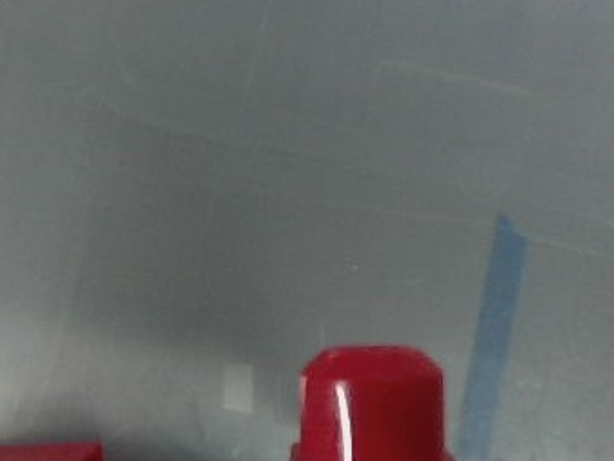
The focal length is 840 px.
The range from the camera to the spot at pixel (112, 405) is 250 millimeters.
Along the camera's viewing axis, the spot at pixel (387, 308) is 248 millimeters out.
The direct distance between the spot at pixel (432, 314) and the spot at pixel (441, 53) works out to 77 millimeters.
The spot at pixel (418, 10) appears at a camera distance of 250 millimeters.
